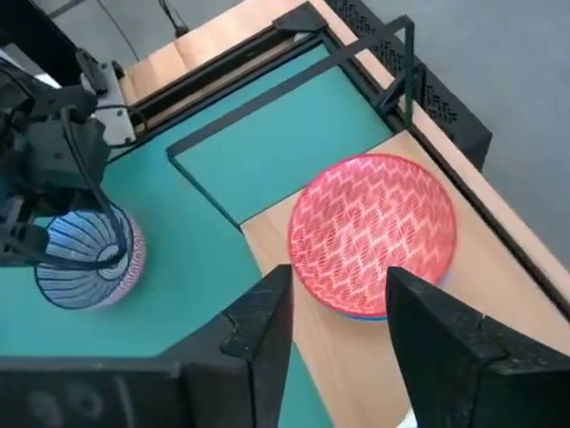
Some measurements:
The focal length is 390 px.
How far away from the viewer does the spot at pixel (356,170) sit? About 10.9 inches.
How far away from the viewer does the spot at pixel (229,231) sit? About 18.9 inches.
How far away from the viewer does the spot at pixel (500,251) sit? About 13.3 inches.
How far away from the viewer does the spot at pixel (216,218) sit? About 19.5 inches.
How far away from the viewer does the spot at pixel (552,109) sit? About 49.3 inches.
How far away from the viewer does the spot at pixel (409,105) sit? About 13.9 inches.
